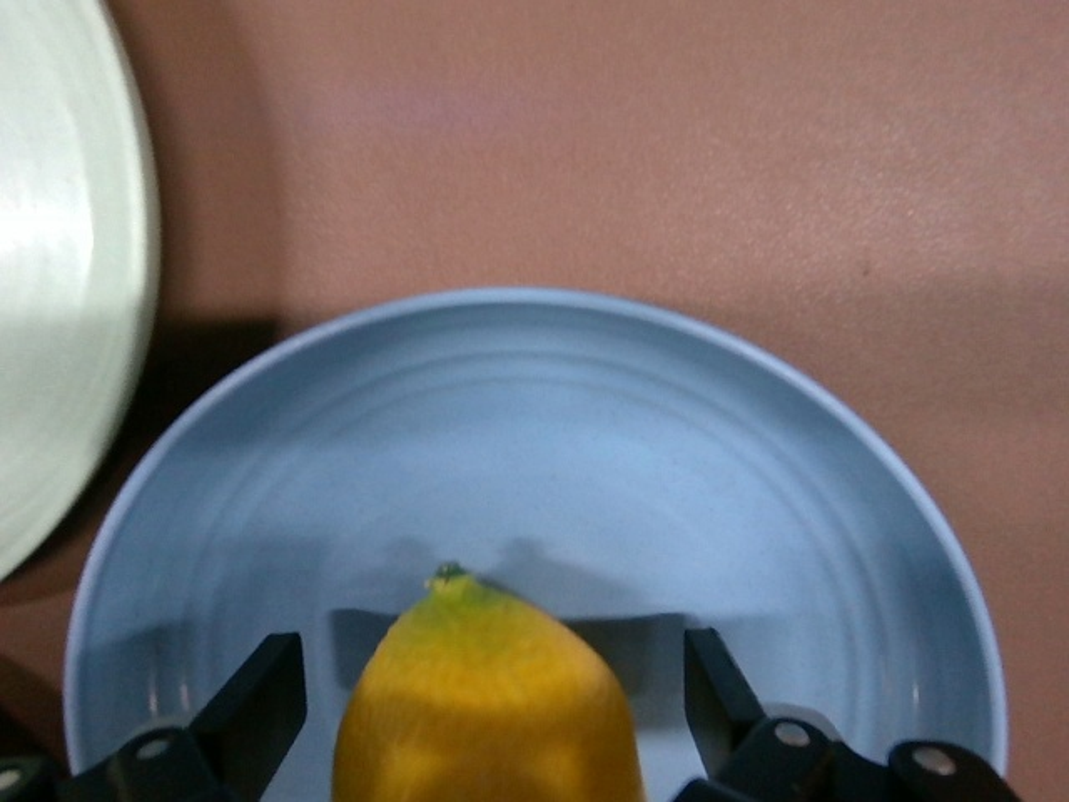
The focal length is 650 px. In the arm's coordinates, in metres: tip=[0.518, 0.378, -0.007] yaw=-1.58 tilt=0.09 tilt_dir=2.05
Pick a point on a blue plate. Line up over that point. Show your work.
Blue plate: at (670, 450)
Spot straight below the gripper: (495, 639)
Offset right in the picture ≈ 0.042 m
Offset up in the picture ≈ 0.051 m
Picture right, in the arm's axes = (cos(yaw), sin(yaw)) = (cos(-1.58), sin(-1.58)) = (-0.009, -1.000)
Picture up, in the arm's axes = (-sin(yaw), cos(yaw)) = (1.000, -0.009)
Move = offset right × picture right + offset up × picture up = 0.042 × (-0.009, -1.000) + 0.051 × (1.000, -0.009) = (0.051, -0.042) m
Target = tip + move = (0.518, 0.378) + (0.051, -0.042) = (0.569, 0.336) m
Length of the move = √(0.051² + (-0.042)²) = 0.066 m
Already lined up (within 0.02 m)? 0.066 ≥ 0.02, so no
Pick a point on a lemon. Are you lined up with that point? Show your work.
Lemon: at (488, 694)
Spot straight below the gripper: (495, 639)
Offset right in the picture ≈ 0.006 m
Offset up in the picture ≈ 0.016 m (measured parallel to the ground, though from here the point appears below the landing spot)
Picture right, in the arm's axes = (cos(yaw), sin(yaw)) = (cos(-1.58), sin(-1.58)) = (-0.009, -1.000)
Picture up, in the arm's axes = (-sin(yaw), cos(yaw)) = (1.000, -0.009)
Move = offset right × picture right + offset up × picture up = 0.006 × (-0.009, -1.000) + 0.016 × (1.000, -0.009) = (0.016, -0.006) m
Target = tip + move = (0.518, 0.378) + (0.016, -0.006) = (0.534, 0.372) m
Length of the move = √(0.016² + (-0.006)²) = 0.017 m
Lined up (within 0.02 m)? 0.017 < 0.02, so yes
